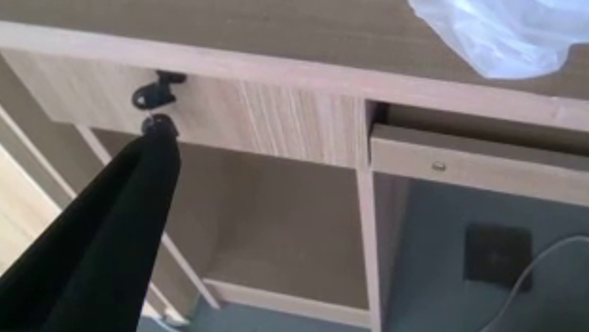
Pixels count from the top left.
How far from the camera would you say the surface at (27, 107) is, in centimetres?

55.1 cm

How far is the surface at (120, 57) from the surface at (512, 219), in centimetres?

76.7 cm

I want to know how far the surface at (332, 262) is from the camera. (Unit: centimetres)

89.7 cm

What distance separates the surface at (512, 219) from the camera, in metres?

0.999 m

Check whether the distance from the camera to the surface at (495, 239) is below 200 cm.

yes

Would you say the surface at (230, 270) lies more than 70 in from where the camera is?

no

